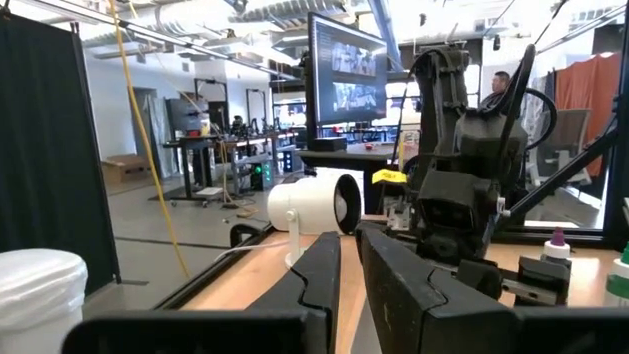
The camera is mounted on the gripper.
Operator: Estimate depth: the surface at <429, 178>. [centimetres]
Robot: 30
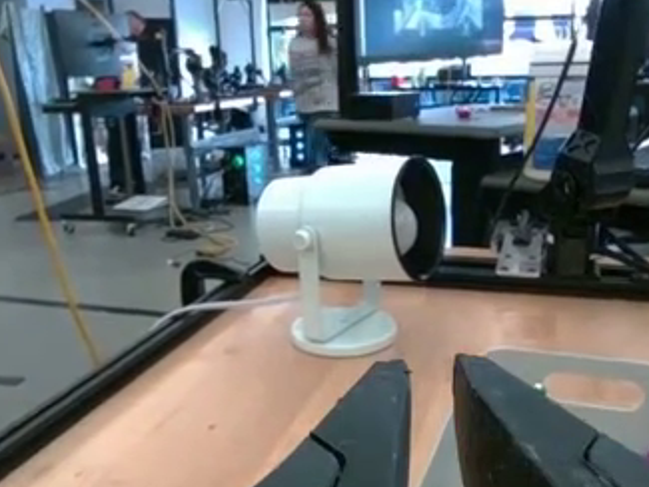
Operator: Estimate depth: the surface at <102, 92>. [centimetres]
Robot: 395
